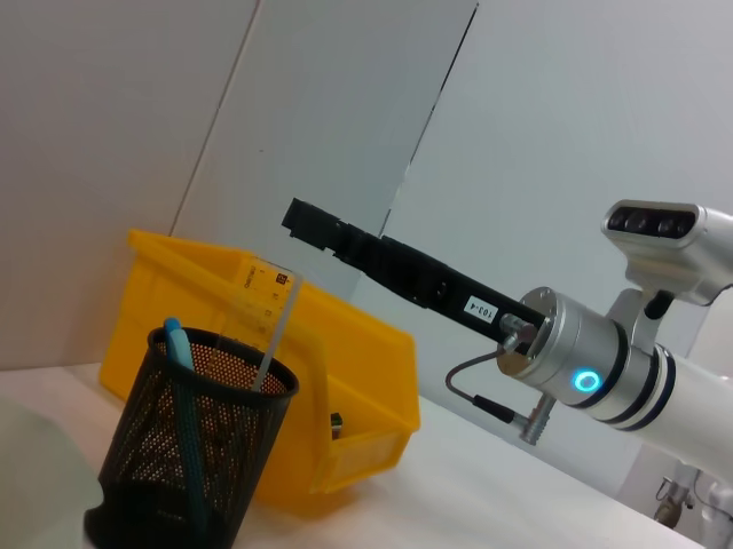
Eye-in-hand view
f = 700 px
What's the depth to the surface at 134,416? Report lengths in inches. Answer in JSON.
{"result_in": 13.8}
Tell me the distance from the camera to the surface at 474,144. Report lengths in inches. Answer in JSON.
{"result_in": 35.6}
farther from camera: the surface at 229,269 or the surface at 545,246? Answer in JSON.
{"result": "surface at 545,246"}
